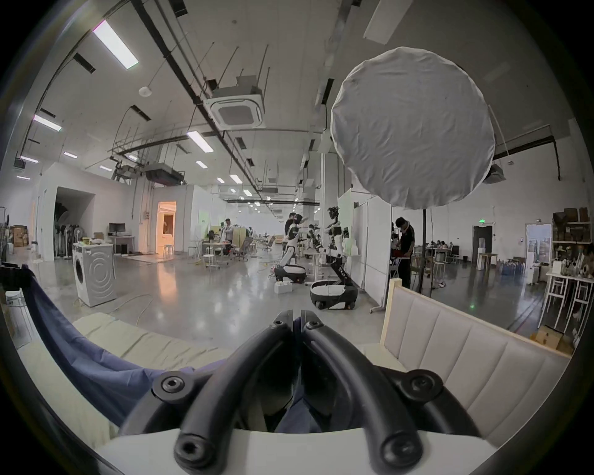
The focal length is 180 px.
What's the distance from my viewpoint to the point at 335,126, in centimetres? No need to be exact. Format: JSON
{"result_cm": 75}
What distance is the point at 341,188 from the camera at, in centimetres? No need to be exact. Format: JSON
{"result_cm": 593}
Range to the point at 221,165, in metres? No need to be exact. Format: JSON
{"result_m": 7.08}
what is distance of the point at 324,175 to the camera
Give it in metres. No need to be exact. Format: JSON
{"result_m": 5.89}
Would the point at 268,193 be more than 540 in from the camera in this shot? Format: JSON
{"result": false}
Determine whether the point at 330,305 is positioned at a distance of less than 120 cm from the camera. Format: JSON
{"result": false}
